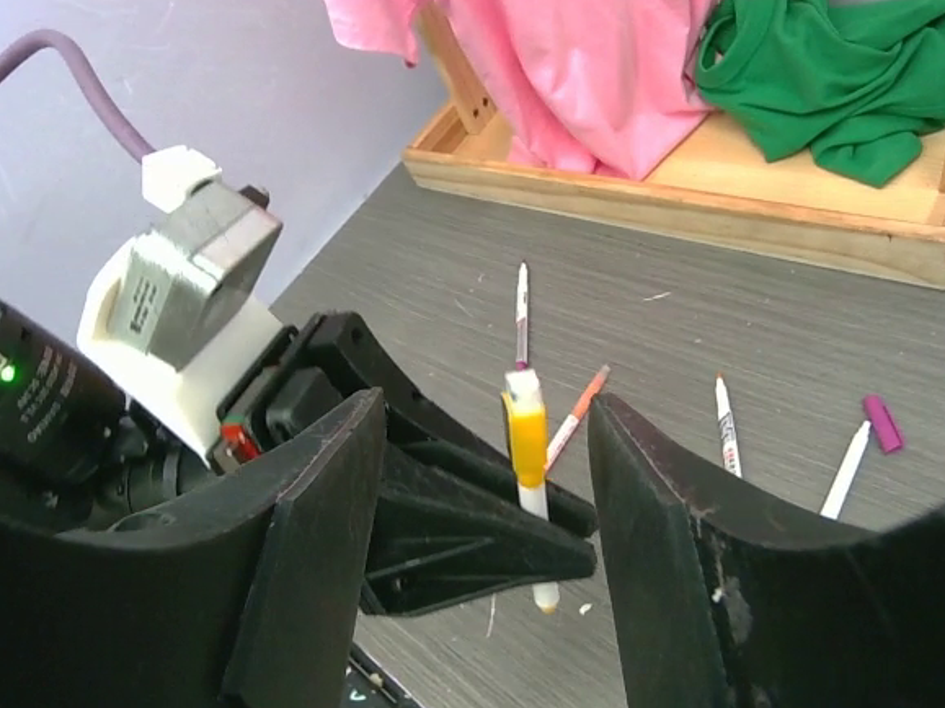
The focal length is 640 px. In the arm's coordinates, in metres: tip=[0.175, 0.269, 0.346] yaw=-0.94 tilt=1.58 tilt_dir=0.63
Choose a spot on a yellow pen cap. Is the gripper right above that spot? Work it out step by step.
Yellow pen cap: at (523, 398)
Spot straight below the gripper: (591, 551)
Offset right in the picture ≈ -0.003 m
Offset up in the picture ≈ 0.025 m
Picture right, in the arm's axes = (cos(yaw), sin(yaw)) = (cos(-0.94), sin(-0.94)) = (0.590, -0.808)
Picture up, in the arm's axes = (-sin(yaw), cos(yaw)) = (0.808, 0.590)
Move = offset right × picture right + offset up × picture up = -0.003 × (0.590, -0.808) + 0.025 × (0.808, 0.590) = (0.018, 0.017) m
Goal = tip + move = (0.175, 0.269) + (0.018, 0.017) = (0.193, 0.286) m
Length of the move = √(0.018² + 0.017²) = 0.025 m
Lined up (within 0.02 m)? 0.025 ≥ 0.02, so no
